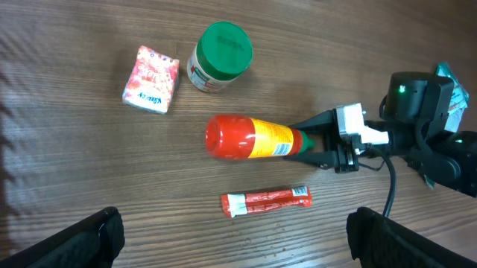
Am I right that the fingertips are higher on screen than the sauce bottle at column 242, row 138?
no
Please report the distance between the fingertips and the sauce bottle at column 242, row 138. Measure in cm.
21.3 cm
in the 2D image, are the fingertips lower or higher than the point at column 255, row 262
higher
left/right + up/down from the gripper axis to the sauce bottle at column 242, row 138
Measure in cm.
0.5 cm to the right / 6.7 cm down
